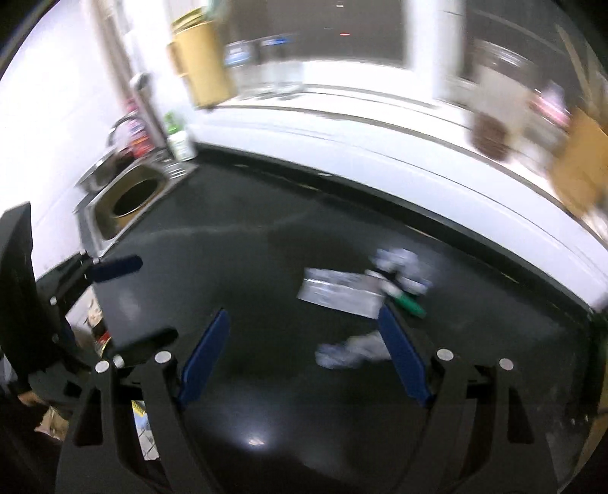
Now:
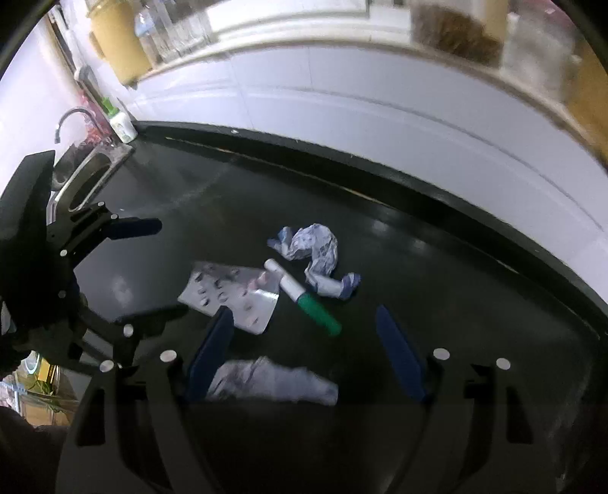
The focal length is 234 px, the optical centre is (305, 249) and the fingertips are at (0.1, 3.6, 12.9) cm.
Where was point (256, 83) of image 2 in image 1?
[360, 145]
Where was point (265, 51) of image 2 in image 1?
[375, 125]
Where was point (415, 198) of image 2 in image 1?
[459, 238]
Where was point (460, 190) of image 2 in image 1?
[490, 235]
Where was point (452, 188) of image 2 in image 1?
[483, 232]
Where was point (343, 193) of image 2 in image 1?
[410, 231]
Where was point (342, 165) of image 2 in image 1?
[418, 214]
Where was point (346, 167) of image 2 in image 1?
[420, 215]
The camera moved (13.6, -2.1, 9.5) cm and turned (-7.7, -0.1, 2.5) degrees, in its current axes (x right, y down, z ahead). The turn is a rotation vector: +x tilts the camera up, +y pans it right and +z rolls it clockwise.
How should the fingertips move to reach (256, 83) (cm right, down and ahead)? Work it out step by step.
Match in image 1: (360, 145)
Lens distortion: too large to triangulate
Depth ≈ 22.1 cm
Right of the camera ≈ -5.8 cm
Down from the camera ≈ -19.7 cm
Offset = (right, down, depth) - fingertips = (-5.8, -19.7, 22.1) - (0.1, 3.6, 12.9) = (-5.9, -23.3, 9.2) cm
Between the fingers? no
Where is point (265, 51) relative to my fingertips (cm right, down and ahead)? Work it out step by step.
Match in image 1: (375, 125)
Lens distortion: too large to triangulate
Depth ≈ 17.4 cm
Right of the camera ≈ -4.2 cm
Down from the camera ≈ -20.6 cm
Offset = (right, down, depth) - fingertips = (-4.2, -20.6, 17.4) - (0.1, 3.6, 12.9) = (-4.3, -24.2, 4.5) cm
Between the fingers? no
